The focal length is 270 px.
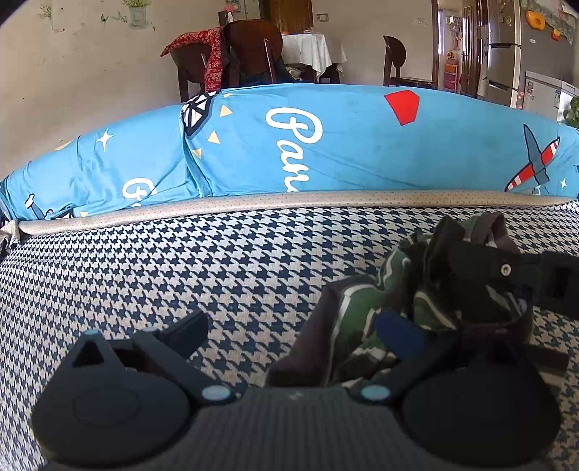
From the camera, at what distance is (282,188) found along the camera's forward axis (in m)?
0.41

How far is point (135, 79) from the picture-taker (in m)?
1.15

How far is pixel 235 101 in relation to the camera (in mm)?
362

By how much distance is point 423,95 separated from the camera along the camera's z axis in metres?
0.34

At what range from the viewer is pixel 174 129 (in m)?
0.37

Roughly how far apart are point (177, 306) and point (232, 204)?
18.1 centimetres

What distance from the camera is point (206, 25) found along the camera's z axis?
1545mm

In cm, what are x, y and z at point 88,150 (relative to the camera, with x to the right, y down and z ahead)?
(-40.8, -19.4, 38.6)

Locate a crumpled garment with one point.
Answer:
(358, 312)

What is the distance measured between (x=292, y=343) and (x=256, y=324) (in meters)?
0.04

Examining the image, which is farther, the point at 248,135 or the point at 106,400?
the point at 248,135

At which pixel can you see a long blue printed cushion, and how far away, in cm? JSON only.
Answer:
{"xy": [362, 145], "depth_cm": 37.4}

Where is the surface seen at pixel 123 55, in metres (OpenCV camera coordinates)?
(-0.991, -1.119, 1.001)

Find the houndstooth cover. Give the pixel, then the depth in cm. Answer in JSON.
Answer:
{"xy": [181, 261], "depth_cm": 33.0}

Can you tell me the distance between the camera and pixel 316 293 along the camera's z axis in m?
0.28

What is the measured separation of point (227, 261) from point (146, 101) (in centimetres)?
156.6

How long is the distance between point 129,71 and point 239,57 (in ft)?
2.20

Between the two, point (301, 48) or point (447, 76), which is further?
point (447, 76)

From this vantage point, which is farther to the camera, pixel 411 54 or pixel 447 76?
pixel 447 76

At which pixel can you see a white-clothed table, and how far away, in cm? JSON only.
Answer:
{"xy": [311, 51], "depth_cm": 140.3}

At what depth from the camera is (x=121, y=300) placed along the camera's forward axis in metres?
0.29

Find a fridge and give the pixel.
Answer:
(507, 54)
